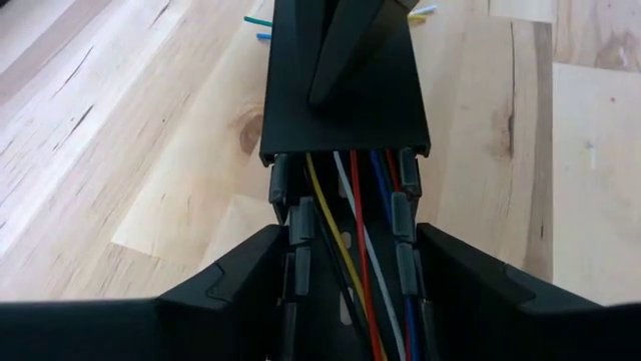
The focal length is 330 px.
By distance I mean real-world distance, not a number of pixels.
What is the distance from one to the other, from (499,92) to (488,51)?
1.12 inches

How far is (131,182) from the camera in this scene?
15.0cm

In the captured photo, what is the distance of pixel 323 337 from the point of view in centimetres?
9.2

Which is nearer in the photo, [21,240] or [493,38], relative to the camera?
[21,240]

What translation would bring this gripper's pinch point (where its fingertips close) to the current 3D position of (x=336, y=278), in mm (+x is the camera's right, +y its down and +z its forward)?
(-6, 9, -14)

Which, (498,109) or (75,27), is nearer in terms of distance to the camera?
(498,109)

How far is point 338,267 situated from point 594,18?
0.658 feet

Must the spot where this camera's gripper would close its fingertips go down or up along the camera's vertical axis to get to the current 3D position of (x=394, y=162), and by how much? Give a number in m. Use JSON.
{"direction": "up", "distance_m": 0.025}

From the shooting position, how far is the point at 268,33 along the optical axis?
0.624 feet

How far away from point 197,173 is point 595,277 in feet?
0.54

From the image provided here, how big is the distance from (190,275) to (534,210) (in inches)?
5.49

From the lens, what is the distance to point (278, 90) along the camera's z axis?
0.11 meters

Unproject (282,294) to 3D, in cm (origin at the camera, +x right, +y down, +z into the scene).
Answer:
(-1.1, 3.1, 9.2)

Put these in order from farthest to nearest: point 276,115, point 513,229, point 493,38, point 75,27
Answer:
point 75,27
point 493,38
point 513,229
point 276,115

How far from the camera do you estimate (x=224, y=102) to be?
0.17 meters

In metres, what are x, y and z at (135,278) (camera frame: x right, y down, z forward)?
(-0.075, 0.038, 0.129)

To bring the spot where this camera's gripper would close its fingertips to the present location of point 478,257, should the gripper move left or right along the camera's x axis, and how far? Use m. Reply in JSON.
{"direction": "right", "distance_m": 0.028}

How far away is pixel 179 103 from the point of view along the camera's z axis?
0.559ft

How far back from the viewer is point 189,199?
0.14 meters

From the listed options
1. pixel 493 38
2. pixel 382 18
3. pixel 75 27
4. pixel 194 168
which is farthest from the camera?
pixel 75 27

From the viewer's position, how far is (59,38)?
205 mm

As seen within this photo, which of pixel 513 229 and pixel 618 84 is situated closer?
pixel 513 229

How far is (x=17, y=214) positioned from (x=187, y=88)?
0.10m

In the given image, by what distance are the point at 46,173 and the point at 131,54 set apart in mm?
83

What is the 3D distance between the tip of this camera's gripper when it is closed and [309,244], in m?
0.02

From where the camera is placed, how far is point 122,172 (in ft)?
0.50

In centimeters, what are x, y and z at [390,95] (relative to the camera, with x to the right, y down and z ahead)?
(2.1, -2.8, 10.4)
